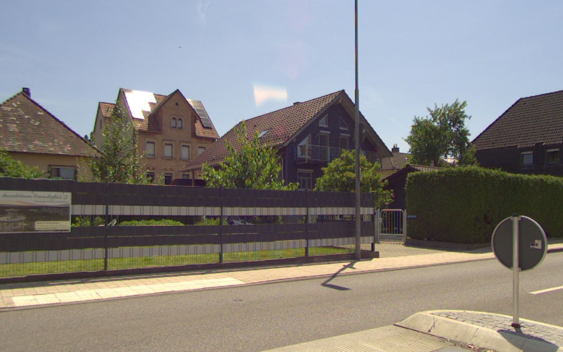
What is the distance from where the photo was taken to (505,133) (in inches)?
1531

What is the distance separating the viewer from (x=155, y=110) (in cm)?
4741

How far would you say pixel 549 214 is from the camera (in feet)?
64.4

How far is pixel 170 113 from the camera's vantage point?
48.1 m

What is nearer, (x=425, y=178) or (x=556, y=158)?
(x=425, y=178)

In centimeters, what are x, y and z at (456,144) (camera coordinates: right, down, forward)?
(1113, -187, 2867)

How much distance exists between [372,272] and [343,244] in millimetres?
3668

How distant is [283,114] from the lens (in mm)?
32675

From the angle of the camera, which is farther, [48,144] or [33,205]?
[48,144]

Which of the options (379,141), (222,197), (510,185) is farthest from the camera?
(379,141)

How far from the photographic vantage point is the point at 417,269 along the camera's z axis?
33.6 feet

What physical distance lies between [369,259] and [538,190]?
11539mm

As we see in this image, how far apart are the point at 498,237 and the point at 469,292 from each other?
2.73m

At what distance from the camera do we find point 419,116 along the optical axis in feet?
92.8

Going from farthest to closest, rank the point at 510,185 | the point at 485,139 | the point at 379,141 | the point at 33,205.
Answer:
the point at 485,139 > the point at 379,141 > the point at 510,185 > the point at 33,205

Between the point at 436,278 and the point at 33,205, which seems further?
the point at 436,278

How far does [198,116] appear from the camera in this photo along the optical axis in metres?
50.0

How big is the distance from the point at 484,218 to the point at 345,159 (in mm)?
7196

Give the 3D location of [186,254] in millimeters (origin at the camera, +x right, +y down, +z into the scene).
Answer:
(-2188, 1726, 9961)

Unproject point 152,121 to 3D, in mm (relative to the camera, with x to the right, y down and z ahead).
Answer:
(-13749, -5564, 46921)

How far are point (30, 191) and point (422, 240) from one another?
1382 cm

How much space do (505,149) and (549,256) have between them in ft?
91.0

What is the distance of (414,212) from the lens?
682 inches
